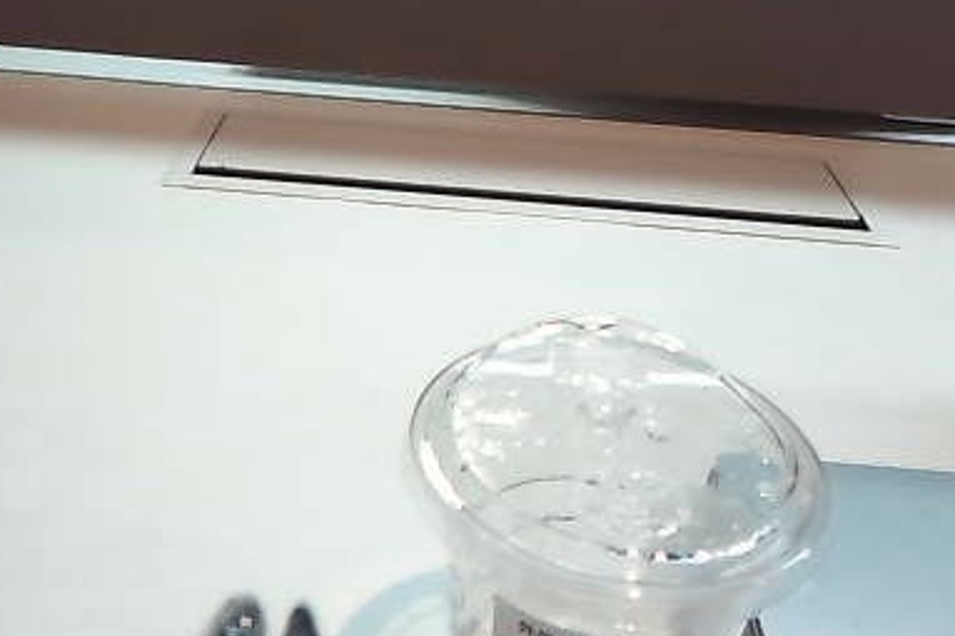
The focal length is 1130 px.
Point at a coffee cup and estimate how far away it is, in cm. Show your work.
Location: (612, 564)
Opposite edges: (450, 552), (811, 552)
Size in the image = 811 - 450 = 361 px
Physical size: about 7.5 cm
Depth = focal length * physical size / size in the image = 1130 * 7.5 / 361 = 23.5 cm
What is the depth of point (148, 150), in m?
0.676
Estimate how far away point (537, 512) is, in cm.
23.7
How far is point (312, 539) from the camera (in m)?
0.387
